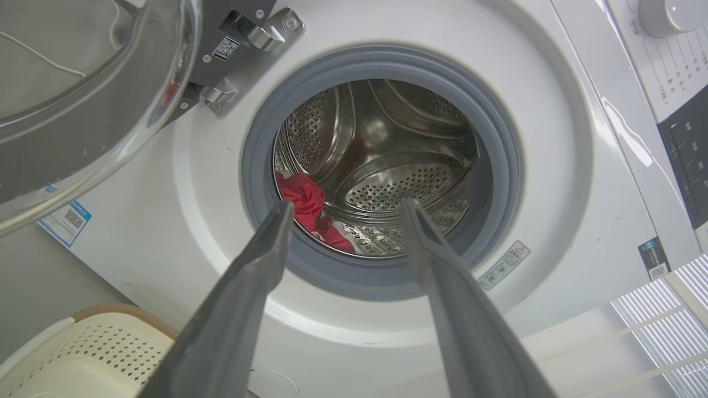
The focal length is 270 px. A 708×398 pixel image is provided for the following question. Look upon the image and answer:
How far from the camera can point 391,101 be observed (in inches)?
25.48

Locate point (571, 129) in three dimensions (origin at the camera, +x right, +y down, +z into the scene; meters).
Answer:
(0.229, -0.066, 0.279)

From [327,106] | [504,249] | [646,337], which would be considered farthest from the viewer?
[646,337]

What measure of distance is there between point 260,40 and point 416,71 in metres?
0.154

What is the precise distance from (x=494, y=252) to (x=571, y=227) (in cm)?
9.3

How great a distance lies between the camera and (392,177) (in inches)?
29.38

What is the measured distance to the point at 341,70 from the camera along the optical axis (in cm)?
28.8

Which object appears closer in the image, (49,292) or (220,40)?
(220,40)

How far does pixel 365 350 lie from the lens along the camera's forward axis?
43.7 centimetres

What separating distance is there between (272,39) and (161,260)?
1.180ft

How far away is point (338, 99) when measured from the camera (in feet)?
2.190

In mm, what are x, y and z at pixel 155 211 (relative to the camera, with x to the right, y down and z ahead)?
(-271, 27, 371)

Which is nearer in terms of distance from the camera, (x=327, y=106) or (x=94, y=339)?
(x=94, y=339)

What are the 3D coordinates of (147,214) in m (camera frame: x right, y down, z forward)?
(-0.284, 0.031, 0.375)

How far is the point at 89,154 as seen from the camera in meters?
0.149

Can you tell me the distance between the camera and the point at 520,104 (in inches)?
11.05

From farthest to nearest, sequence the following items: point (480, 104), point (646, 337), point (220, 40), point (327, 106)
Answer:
point (646, 337), point (327, 106), point (480, 104), point (220, 40)

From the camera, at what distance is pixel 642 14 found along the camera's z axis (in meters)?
0.224

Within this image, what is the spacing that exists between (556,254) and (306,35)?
39.0cm

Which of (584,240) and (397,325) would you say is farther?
(397,325)

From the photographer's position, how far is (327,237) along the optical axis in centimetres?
54.1

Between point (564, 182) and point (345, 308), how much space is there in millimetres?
343
